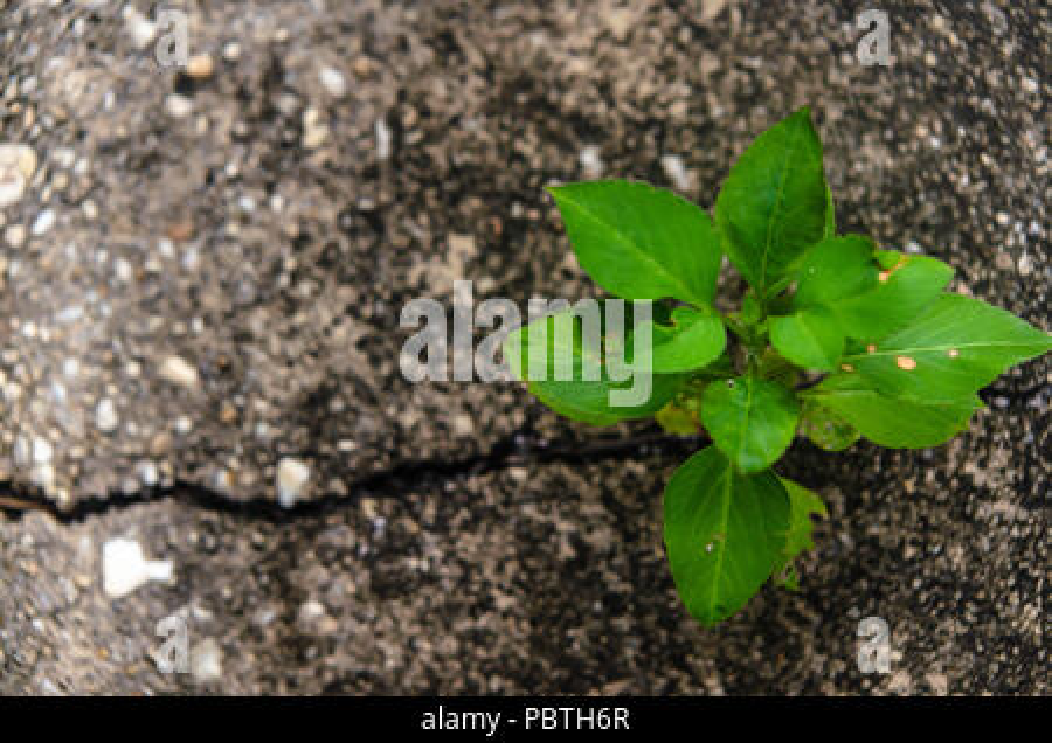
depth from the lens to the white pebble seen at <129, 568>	0.299 m
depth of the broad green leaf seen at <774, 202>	0.247 m
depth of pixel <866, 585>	0.306 m
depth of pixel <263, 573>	0.297 m
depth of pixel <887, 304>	0.237 m
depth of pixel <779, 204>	0.247 m
